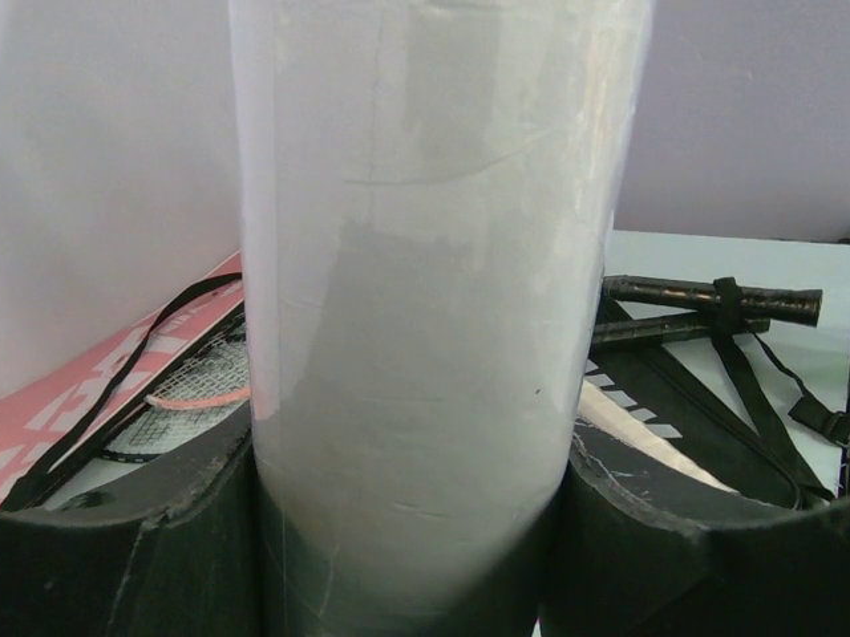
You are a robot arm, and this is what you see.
Q1. i need the depth for the tube seen at (433, 112)
(Unit: cm)
A1. 6.1

